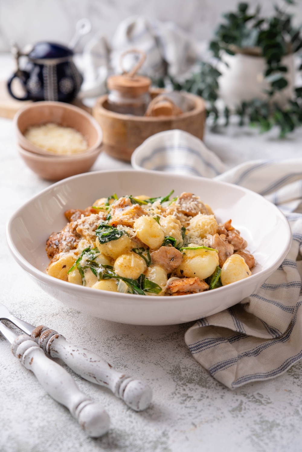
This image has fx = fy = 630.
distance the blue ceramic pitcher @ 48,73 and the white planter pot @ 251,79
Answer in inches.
11

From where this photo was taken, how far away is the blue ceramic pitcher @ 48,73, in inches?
35

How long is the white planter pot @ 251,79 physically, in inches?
4

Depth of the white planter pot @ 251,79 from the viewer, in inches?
36

